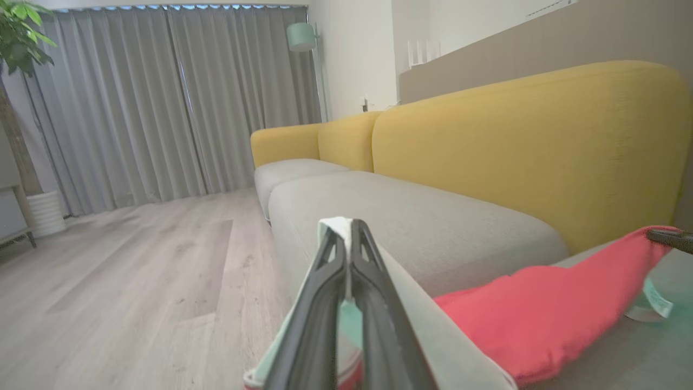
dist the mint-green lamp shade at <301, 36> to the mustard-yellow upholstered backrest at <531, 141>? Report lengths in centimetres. 274
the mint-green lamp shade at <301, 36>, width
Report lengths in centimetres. 31
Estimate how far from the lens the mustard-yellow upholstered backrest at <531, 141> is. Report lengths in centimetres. 64
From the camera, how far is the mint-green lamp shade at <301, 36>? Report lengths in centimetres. 268
